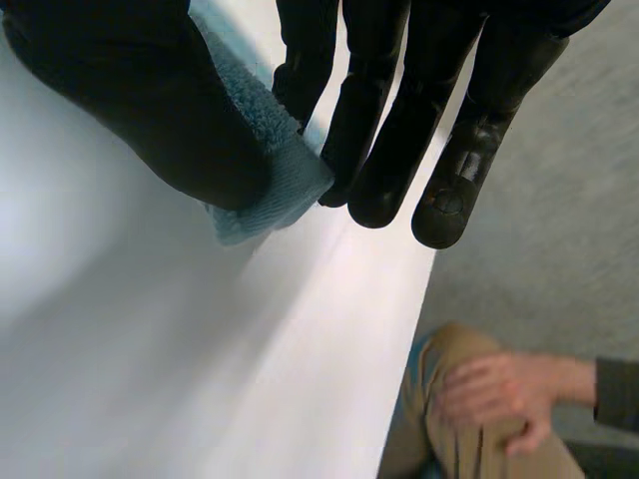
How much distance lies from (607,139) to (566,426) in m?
0.74

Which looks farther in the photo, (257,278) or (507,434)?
(507,434)

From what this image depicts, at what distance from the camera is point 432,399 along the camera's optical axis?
0.54 m

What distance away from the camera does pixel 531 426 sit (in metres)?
0.48

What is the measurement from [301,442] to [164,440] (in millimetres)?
102

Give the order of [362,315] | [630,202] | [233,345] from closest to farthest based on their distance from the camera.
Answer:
[233,345] → [362,315] → [630,202]

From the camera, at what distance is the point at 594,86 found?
0.59 metres

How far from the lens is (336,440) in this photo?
0.31 meters

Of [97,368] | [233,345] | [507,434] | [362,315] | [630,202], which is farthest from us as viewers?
[630,202]

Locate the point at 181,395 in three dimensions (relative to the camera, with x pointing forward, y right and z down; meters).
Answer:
(0.248, -0.085, 0.101)

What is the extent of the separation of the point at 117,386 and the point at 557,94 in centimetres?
70.4

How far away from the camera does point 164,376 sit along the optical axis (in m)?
0.24

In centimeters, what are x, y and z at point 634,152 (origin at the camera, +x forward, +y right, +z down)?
(61.7, 50.5, -13.3)

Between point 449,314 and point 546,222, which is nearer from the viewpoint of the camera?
point 546,222

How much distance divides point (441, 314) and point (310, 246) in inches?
28.65

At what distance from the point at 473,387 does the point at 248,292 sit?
36.0cm

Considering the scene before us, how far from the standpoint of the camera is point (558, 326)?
860mm

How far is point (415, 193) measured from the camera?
55.1 cm

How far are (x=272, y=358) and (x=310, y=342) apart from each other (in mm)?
38

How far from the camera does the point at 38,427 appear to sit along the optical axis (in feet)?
0.66

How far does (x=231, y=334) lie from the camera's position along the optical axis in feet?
0.92

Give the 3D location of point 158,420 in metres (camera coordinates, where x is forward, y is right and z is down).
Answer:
(0.235, -0.095, 0.111)

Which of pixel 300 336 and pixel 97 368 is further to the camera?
pixel 300 336
